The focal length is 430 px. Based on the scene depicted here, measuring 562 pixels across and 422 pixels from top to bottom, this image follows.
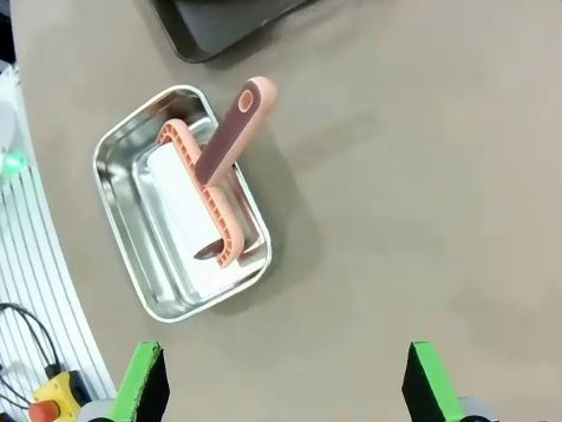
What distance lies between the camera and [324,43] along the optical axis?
38.1 centimetres

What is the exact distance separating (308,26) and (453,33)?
13.7 cm

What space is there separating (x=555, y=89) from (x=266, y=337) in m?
0.34

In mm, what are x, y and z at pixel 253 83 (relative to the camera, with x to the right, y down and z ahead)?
(-18, -81, 264)

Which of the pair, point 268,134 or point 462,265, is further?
point 268,134

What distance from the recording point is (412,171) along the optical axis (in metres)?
0.35

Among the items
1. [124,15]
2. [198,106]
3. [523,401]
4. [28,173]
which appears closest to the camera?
[523,401]

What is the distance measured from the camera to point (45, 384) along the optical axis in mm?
552

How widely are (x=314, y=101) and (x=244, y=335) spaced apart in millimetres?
219

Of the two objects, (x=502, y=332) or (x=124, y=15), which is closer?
(x=502, y=332)

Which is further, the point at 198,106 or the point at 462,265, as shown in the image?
the point at 198,106

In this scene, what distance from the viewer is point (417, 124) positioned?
1.146 ft

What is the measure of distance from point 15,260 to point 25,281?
0.05 metres

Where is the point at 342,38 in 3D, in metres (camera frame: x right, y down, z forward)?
(0.057, -0.162, 0.376)

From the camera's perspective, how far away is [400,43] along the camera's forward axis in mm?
361

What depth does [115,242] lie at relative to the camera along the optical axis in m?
0.42

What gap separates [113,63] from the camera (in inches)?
17.81

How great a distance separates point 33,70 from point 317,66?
39.2 cm

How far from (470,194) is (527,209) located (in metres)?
0.05

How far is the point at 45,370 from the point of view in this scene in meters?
0.58

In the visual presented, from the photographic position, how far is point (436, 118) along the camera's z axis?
34.5 cm

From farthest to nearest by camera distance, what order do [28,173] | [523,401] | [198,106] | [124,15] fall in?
[28,173] → [124,15] → [198,106] → [523,401]

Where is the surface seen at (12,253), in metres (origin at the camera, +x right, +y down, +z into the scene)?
(-0.482, 0.067, 0.660)
